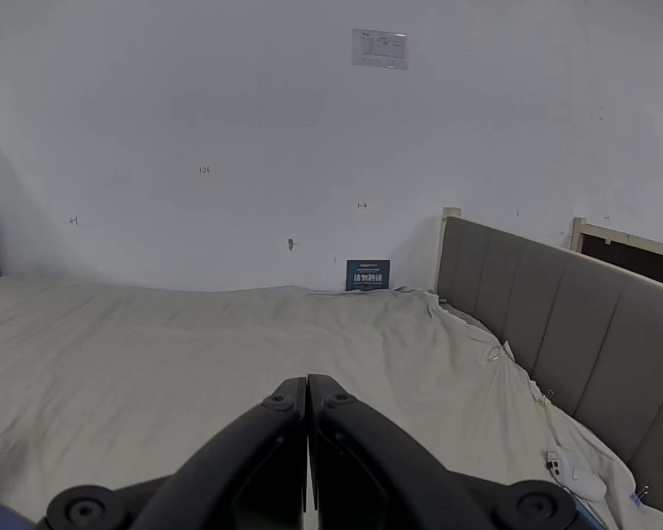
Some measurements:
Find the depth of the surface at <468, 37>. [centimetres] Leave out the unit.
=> 107.4
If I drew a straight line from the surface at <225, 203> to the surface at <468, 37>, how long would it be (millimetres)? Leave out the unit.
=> 1272
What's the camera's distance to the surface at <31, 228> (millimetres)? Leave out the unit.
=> 1066
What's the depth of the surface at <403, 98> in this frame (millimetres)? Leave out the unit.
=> 1127
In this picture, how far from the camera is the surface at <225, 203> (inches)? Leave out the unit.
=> 45.6
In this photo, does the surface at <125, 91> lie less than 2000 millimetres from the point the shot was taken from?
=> yes
